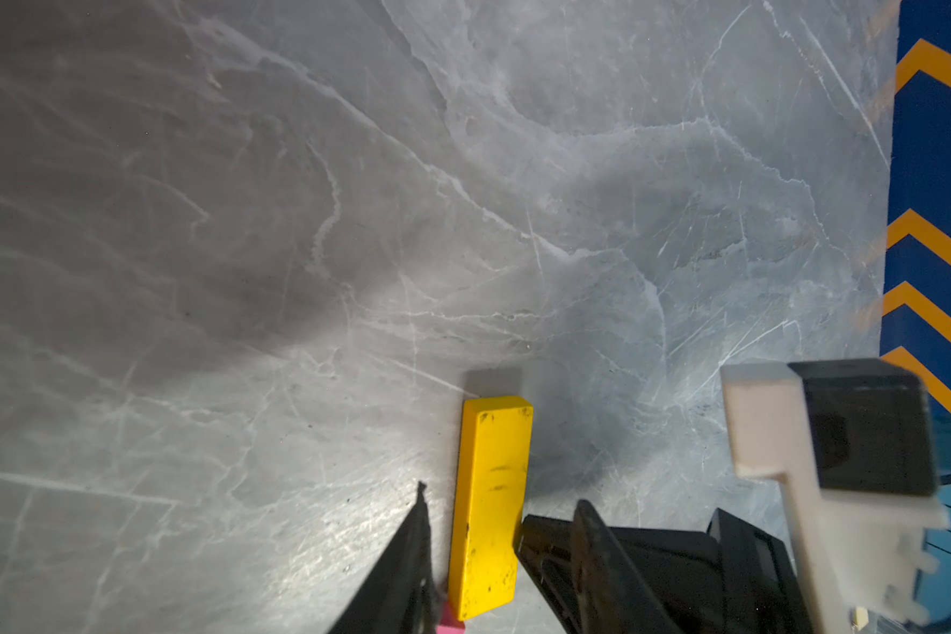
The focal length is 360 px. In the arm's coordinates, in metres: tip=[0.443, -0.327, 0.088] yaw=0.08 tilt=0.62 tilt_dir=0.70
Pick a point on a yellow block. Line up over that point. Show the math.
Yellow block: pixel (496, 419)
Going straight down, the gripper lands at: (424, 424)
Offset right in the image: about 0.027 m
Offset up in the image: about 0.002 m
Image right, in the arm's axes = (cos(yaw), sin(yaw)) = (cos(0.08), sin(0.08)) = (0.997, 0.080)
Image up, in the arm's axes = (-sin(yaw), cos(yaw)) = (-0.080, 0.997)
Move = offset right * image right + offset up * image up = 0.027 * (0.997, 0.080) + 0.002 * (-0.080, 0.997) = (0.027, 0.004) m
Goal = tip + move = (0.443, -0.327) + (0.027, 0.004) = (0.470, -0.323) m
Distance to move = sqrt(0.027^2 + 0.004^2) = 0.027 m
Lined up to begin with (within 0.02 m)? 0.027 >= 0.02, so no
